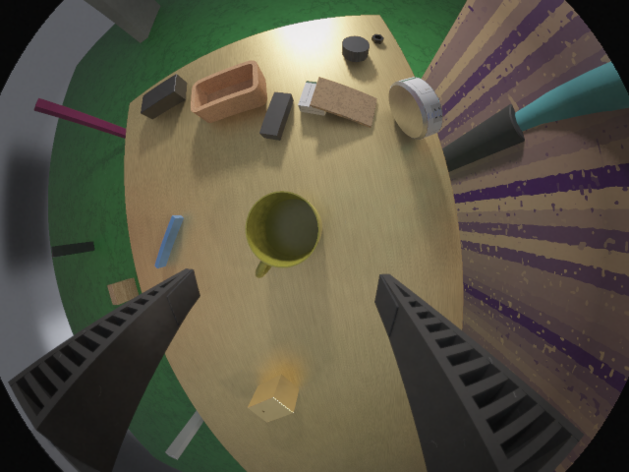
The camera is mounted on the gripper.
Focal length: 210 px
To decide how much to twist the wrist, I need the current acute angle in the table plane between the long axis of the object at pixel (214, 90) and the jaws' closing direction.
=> 10°
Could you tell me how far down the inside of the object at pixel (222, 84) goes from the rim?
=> 39 mm
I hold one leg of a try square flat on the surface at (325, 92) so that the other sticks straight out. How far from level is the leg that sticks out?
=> 73°
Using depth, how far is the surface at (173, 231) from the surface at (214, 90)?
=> 254 mm
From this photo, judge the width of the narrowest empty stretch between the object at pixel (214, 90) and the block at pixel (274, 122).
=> 16 mm
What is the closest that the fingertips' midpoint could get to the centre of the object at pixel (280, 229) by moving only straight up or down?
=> 40 mm
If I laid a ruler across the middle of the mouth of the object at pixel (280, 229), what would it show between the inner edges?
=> 81 mm
